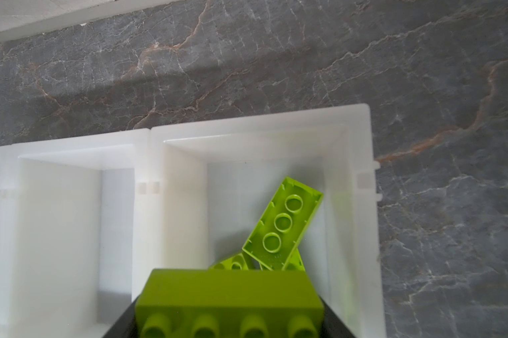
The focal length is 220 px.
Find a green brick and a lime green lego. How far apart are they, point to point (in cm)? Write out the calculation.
Green brick: pixel (239, 261), depth ≈ 17.0 cm
Lime green lego: pixel (274, 239), depth ≈ 16.3 cm
Gap across the image ≈ 3.1 cm
Depth gap = 17.0 − 16.3 = 0.7 cm
Straight-line distance = √(gap across the image² + depth gap²) = √(3.1² + 0.7²) = 3.2 cm
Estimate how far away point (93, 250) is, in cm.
22.2
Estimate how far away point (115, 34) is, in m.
0.25
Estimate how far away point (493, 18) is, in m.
0.16
